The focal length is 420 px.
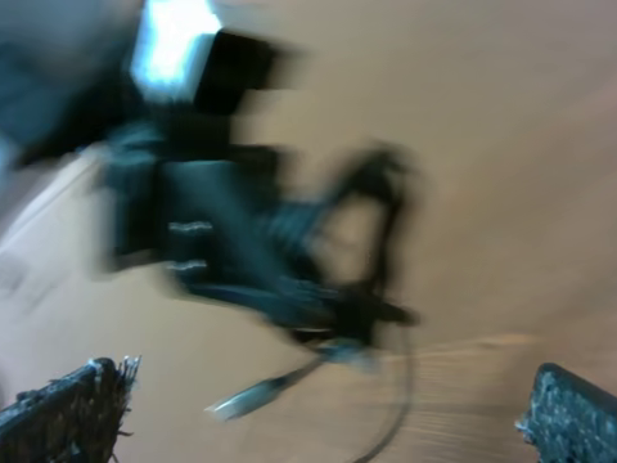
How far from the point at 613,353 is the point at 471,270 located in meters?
0.245

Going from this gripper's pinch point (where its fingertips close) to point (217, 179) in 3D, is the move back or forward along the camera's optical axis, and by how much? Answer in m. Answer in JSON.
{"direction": "forward", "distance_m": 0.087}

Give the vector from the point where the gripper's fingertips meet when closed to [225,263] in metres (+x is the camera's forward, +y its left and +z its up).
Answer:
(0.097, 0.043, 0.020)

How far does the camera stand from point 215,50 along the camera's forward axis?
17.7cm

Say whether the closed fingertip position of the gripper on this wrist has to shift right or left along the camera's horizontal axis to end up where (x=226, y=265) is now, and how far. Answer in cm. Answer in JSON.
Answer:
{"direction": "left", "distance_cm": 4.3}

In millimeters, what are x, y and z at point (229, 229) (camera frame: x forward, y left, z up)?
(181, 33, 1)

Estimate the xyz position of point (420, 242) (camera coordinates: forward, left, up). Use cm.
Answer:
(74.1, -20.3, -2.0)

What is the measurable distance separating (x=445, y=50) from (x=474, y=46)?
43 mm

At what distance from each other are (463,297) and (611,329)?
0.689ft

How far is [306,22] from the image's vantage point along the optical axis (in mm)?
689

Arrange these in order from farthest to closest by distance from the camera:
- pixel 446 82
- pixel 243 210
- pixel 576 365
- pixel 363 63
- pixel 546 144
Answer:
pixel 363 63
pixel 446 82
pixel 546 144
pixel 576 365
pixel 243 210

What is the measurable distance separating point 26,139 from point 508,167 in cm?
59.4

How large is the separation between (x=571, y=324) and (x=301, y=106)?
0.647 metres

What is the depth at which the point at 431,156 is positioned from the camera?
2.512 feet

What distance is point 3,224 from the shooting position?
0.277 meters

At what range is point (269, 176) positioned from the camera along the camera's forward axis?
206 millimetres

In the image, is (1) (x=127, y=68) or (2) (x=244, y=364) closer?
(1) (x=127, y=68)

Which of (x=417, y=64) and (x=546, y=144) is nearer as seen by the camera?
(x=546, y=144)

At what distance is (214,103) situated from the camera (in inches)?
7.78

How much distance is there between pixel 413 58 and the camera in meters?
0.639

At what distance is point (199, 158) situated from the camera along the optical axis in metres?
0.194

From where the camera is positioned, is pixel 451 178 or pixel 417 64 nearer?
pixel 417 64

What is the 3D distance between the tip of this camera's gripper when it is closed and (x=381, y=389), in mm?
493

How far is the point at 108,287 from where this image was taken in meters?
0.962

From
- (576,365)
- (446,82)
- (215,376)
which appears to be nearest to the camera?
(576,365)

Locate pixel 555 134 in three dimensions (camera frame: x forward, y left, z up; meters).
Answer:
(0.544, -0.337, 0.132)

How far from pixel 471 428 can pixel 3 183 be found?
400 mm
